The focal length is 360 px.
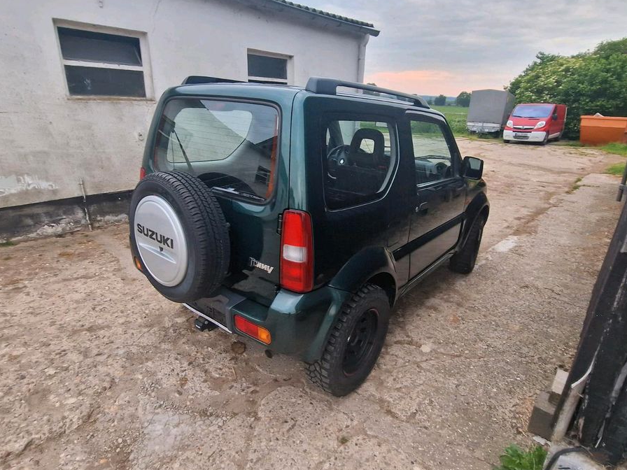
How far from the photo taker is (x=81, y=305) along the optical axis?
10.4ft

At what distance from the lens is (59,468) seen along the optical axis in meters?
1.79

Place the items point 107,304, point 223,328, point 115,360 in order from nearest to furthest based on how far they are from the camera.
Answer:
point 223,328 < point 115,360 < point 107,304

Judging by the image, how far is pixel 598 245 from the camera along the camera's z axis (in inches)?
197

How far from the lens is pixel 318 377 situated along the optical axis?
212 cm

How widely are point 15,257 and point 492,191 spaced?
8.75 metres

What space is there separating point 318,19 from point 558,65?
73.9 feet

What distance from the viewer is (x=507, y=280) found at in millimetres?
3869

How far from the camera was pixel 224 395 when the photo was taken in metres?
2.25

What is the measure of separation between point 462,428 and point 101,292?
3188mm

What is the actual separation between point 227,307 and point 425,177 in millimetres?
1777

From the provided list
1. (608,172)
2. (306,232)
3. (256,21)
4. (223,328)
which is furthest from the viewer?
(608,172)

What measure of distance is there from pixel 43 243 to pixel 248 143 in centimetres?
402

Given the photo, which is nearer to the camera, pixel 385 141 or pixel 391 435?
pixel 391 435

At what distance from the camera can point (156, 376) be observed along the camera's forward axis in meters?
2.38

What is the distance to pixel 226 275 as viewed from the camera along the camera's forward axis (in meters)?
1.98

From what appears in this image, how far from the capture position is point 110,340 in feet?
8.93

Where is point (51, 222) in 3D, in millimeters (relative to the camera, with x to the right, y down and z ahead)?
(-3431, -162, 4802)

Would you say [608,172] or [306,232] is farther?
[608,172]

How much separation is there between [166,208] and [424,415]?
74.0 inches

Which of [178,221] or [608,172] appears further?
[608,172]

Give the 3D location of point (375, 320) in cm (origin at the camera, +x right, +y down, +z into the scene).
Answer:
(41, 56, 236)

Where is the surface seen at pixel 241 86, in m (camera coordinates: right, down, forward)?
(-0.40, -0.84, 2.03)
